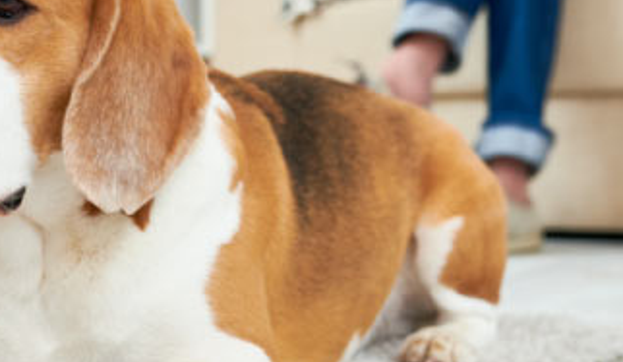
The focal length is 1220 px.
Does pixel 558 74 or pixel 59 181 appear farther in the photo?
pixel 558 74

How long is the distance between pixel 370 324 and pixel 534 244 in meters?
1.41

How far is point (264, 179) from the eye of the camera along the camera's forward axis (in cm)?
129

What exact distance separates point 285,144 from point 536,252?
160cm

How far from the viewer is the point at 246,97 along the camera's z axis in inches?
56.0

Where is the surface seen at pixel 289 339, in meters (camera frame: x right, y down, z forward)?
(-0.02, 0.17, 1.32)

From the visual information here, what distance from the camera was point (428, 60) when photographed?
2.83 meters

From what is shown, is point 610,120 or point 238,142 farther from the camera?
point 610,120

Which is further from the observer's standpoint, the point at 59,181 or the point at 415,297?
the point at 415,297

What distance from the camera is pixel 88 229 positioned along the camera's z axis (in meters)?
1.11

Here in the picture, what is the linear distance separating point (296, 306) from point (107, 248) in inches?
11.5

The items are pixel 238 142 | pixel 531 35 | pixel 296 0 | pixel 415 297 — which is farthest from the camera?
pixel 296 0

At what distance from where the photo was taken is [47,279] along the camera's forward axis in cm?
111

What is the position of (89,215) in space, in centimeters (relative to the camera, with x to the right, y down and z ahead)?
(-20, 3, 111)

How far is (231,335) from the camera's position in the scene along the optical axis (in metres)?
1.14

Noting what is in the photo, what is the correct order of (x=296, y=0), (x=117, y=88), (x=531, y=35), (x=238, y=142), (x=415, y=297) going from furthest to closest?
(x=296, y=0) > (x=531, y=35) > (x=415, y=297) > (x=238, y=142) > (x=117, y=88)

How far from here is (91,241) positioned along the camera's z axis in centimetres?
111

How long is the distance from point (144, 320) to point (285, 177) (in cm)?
31

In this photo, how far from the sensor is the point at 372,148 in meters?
1.56

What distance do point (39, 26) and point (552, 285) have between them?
1523mm

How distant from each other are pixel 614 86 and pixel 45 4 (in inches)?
87.0

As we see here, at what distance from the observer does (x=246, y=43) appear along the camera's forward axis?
359 centimetres

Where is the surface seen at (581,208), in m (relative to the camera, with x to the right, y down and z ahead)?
(0.69, 0.07, 3.14)
